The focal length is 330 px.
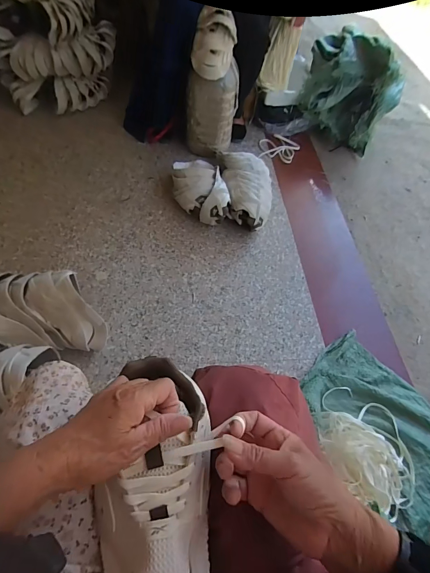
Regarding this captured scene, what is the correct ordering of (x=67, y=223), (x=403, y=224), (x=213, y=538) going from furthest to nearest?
(x=403, y=224) > (x=67, y=223) > (x=213, y=538)

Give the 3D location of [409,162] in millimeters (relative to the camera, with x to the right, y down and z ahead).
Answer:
(1047, -668, 1750)

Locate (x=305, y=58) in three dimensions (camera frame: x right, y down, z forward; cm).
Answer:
(46.6, -117.8, 168.2)

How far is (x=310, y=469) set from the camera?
0.285m

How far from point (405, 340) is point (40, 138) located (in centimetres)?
155.7

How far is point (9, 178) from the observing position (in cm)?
117.9

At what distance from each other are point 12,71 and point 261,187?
124.8cm

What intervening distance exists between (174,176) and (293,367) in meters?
0.754

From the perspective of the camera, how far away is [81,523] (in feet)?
1.011

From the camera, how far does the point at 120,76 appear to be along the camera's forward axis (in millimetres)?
1560

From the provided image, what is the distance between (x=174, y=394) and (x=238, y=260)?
2.570 ft

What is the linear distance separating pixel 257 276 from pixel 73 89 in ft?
3.916

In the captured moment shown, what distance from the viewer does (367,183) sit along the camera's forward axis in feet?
4.928

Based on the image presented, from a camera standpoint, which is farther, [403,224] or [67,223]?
[403,224]

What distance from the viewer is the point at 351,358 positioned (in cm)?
91.1

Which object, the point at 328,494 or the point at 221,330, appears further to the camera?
the point at 221,330

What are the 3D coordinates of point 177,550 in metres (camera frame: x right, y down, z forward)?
(-0.032, 0.228, 0.280)

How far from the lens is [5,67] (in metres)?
1.405

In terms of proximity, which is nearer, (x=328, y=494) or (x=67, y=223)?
(x=328, y=494)

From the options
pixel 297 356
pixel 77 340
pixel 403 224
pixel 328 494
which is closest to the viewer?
pixel 328 494

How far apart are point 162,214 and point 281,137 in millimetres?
763

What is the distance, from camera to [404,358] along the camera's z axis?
0.944 metres

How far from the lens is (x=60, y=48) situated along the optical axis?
1332 millimetres
